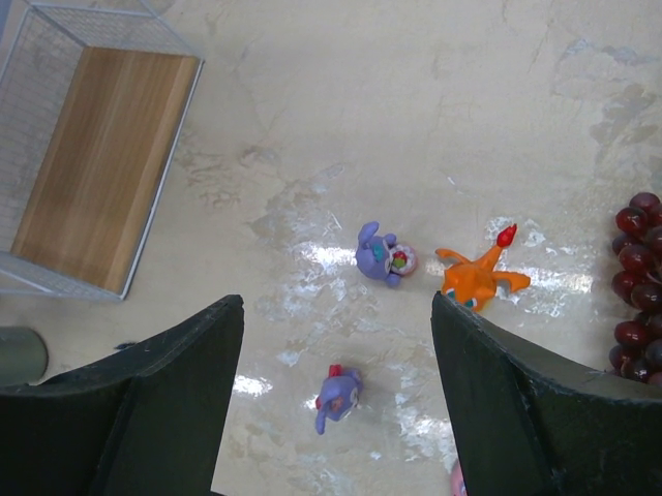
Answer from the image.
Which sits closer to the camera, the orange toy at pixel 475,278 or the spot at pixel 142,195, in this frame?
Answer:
the orange toy at pixel 475,278
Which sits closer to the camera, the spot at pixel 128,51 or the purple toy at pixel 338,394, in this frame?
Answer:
the purple toy at pixel 338,394
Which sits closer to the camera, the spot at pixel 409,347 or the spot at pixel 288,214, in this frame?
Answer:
the spot at pixel 409,347
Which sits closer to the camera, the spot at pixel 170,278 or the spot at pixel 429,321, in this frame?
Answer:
the spot at pixel 429,321
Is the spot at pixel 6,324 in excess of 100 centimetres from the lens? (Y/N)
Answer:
N
